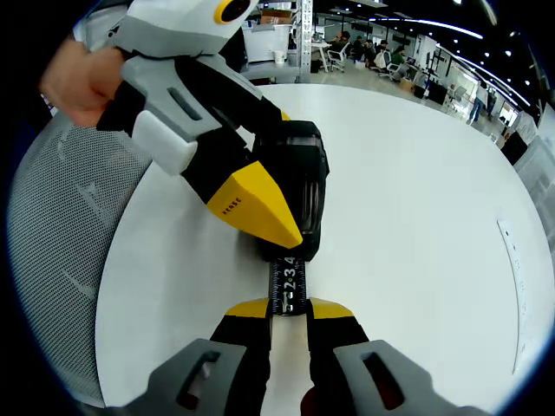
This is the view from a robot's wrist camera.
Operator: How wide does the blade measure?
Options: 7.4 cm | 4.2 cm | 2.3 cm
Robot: 2.3 cm
